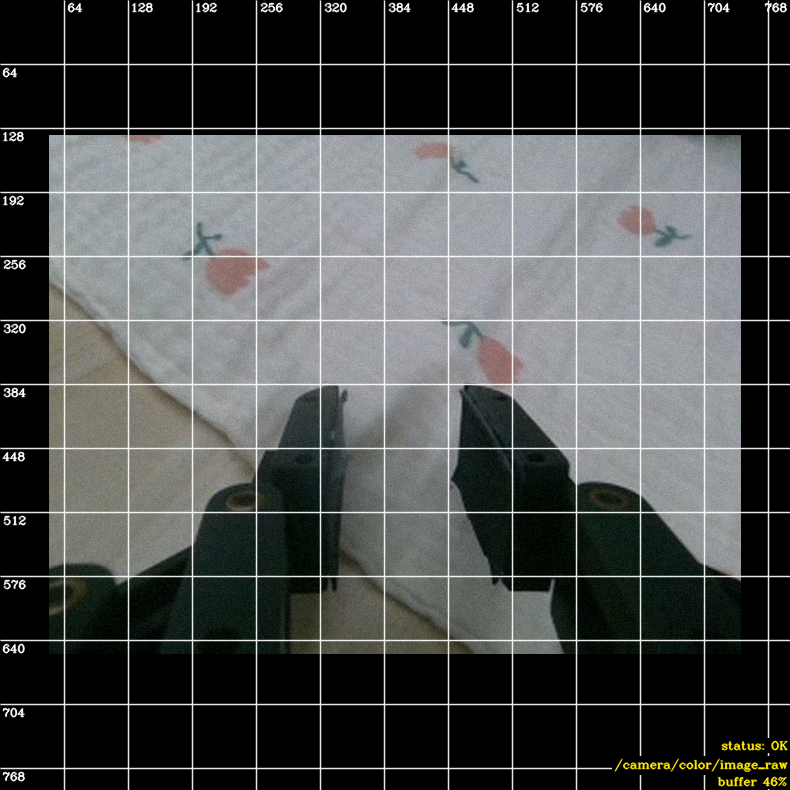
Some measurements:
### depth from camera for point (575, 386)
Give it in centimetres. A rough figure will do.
Around 15 centimeters

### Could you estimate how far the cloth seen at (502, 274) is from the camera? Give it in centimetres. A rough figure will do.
Around 16 centimeters

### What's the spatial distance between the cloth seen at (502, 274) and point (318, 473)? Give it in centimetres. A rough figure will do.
Around 11 centimeters

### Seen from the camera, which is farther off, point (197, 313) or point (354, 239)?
Point (354, 239)

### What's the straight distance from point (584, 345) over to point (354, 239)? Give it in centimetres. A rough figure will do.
Around 8 centimeters

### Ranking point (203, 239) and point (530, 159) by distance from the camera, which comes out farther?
Point (530, 159)

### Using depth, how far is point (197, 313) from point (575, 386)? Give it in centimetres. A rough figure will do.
Around 11 centimeters

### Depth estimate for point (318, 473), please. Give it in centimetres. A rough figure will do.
Around 7 centimeters

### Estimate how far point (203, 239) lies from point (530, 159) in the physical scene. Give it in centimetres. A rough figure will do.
Around 14 centimeters

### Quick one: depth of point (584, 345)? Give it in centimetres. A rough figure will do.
Around 15 centimeters

